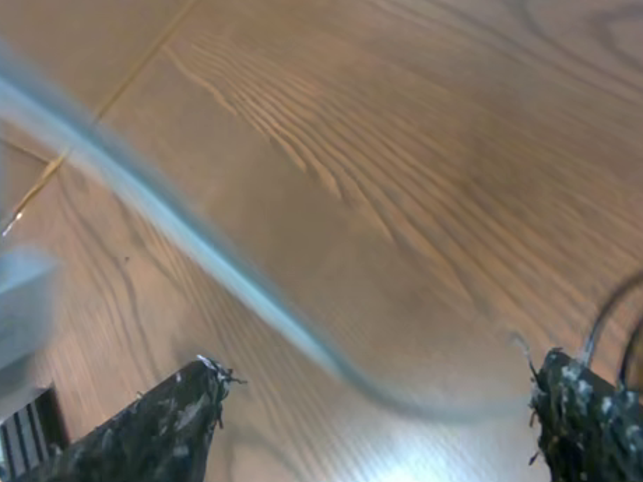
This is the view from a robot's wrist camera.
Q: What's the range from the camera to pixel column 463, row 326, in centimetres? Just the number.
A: 31.8
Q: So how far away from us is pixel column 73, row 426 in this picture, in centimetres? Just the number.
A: 51.1
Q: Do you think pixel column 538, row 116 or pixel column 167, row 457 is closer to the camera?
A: pixel column 167, row 457
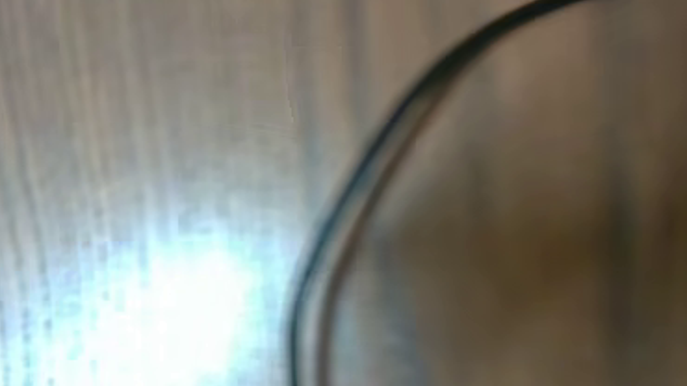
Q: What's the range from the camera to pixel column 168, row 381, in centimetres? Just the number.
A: 19.1
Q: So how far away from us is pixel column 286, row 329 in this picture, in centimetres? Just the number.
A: 18.6
